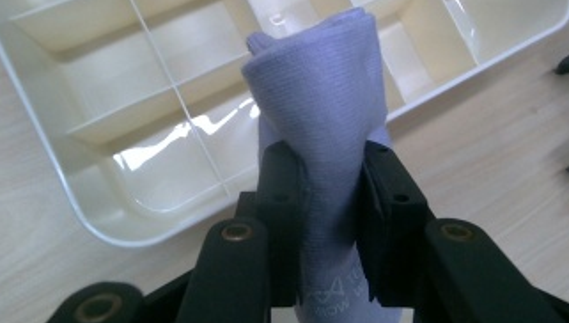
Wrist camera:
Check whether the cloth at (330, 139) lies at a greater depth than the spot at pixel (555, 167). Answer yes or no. no
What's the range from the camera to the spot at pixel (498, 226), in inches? 11in or so.
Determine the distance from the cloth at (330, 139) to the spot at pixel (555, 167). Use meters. My estimate is 0.29m.
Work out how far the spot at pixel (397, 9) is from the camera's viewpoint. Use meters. I'd say 0.27m.
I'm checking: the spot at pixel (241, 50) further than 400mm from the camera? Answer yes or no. no
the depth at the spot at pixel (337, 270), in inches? Looks like 4in.
